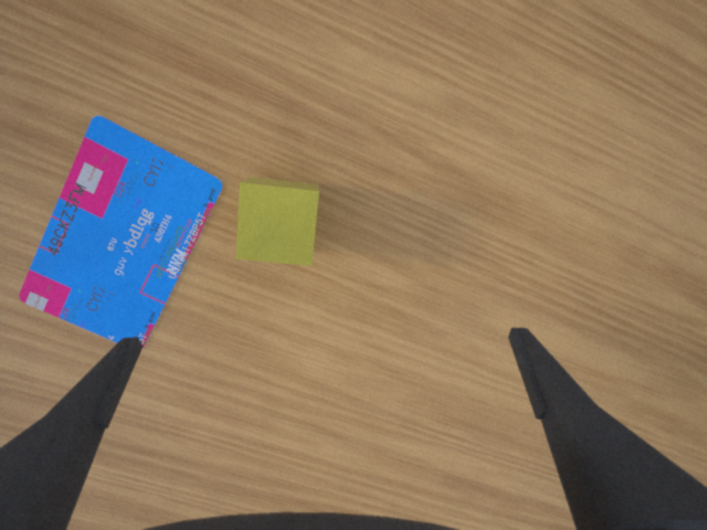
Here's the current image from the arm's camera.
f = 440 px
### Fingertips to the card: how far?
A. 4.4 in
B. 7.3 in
A. 4.4 in

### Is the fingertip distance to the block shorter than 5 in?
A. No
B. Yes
B. Yes

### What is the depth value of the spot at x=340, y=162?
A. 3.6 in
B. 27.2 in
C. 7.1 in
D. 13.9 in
C. 7.1 in

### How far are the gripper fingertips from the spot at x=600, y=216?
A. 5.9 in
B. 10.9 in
A. 5.9 in

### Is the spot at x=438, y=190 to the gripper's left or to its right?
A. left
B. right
B. right

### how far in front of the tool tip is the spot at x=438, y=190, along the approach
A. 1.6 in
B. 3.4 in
B. 3.4 in

